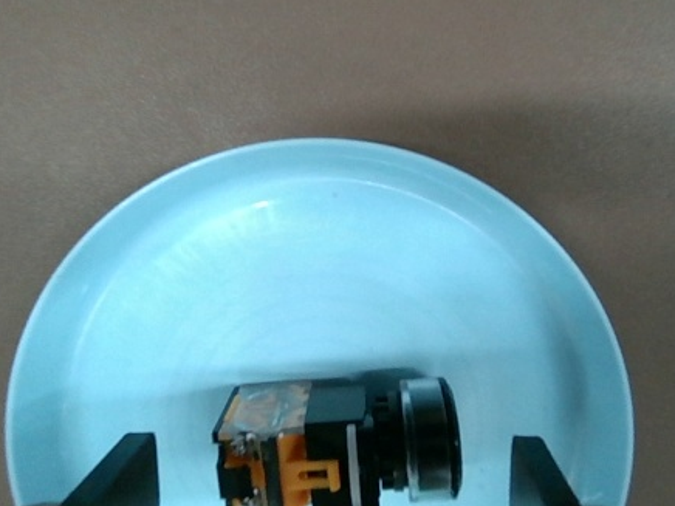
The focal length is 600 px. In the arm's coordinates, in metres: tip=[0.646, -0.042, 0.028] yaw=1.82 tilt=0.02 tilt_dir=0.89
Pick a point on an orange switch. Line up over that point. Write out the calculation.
Orange switch: at (330, 452)
Spot straight below the gripper: (334, 468)
Offset right in the image ≈ 0.000 m
Offset up in the image ≈ 0.007 m
Image right, in the arm's axes = (cos(yaw), sin(yaw)) = (cos(1.82), sin(1.82)) = (-0.247, 0.969)
Image up, in the arm's axes = (-sin(yaw), cos(yaw)) = (-0.969, -0.247)
Move = offset right · image right + offset up · image up = 0.000 · (-0.247, 0.969) + 0.007 · (-0.969, -0.247) = (-0.007, -0.002) m
Goal = tip + move = (0.646, -0.042) + (-0.007, -0.002) = (0.639, -0.044) m
Distance to move = √((-0.007)² + (-0.002)²) = 0.007 m
Lined up already (within 0.02 m)? 0.007 < 0.02, so yes
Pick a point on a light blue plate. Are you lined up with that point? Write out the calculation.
Light blue plate: at (321, 253)
Spot straight below the gripper: (334, 468)
Offset right in the image ≈ -0.003 m
Offset up in the image ≈ 0.057 m
Image right, in the arm's axes = (cos(yaw), sin(yaw)) = (cos(1.82), sin(1.82)) = (-0.247, 0.969)
Image up, in the arm's axes = (-sin(yaw), cos(yaw)) = (-0.969, -0.247)
Move = offset right · image right + offset up · image up = -0.003 · (-0.247, 0.969) + 0.057 · (-0.969, -0.247) = (-0.054, -0.017) m
Goal = tip + move = (0.646, -0.042) + (-0.054, -0.017) = (0.592, -0.059) m
Distance to move = √((-0.054)² + (-0.017)²) = 0.057 m
Lined up (within 0.02 m)? 0.057 ≥ 0.02, so no
